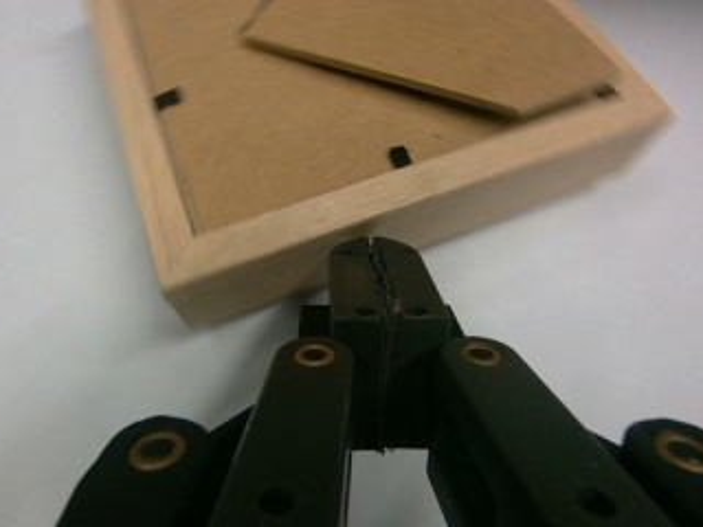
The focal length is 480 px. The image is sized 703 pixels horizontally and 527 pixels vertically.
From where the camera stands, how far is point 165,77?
0.566ft

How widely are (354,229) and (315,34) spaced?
0.096 metres

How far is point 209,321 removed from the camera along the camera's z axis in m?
0.139

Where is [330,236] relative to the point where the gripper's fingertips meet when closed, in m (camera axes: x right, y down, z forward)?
(-0.009, -0.015, 0.010)

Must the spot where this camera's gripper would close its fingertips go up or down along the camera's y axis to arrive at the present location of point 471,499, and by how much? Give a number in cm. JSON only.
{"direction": "down", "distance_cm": 2.5}

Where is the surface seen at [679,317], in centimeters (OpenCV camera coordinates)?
(9.8, 1.6, 14.8)

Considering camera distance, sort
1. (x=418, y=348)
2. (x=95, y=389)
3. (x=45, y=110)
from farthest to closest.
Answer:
(x=45, y=110) > (x=95, y=389) > (x=418, y=348)

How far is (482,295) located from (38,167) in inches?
6.40

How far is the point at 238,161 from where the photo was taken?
0.514ft

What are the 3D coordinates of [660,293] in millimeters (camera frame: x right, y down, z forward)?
(95, 9, 151)

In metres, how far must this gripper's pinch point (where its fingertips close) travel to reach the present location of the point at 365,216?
0.024

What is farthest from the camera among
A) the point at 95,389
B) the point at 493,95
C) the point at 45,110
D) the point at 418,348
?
the point at 45,110

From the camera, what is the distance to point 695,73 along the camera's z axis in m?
0.193

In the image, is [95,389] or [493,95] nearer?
[95,389]

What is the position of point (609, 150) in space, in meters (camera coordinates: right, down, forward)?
(0.078, -0.034, 0.148)

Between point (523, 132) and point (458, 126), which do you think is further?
point (458, 126)

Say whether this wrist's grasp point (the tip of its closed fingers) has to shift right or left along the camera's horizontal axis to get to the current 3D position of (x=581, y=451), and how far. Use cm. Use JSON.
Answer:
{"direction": "right", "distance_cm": 2.3}

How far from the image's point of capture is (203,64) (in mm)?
177

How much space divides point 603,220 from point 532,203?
0.084 feet

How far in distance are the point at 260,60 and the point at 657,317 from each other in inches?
6.34

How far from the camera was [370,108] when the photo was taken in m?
0.169

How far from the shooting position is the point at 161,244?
0.117m

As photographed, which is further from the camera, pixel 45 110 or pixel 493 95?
pixel 45 110

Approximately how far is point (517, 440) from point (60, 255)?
0.153 m

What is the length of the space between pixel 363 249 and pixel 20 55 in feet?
0.618

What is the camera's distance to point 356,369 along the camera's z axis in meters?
0.078

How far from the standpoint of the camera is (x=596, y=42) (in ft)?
0.528
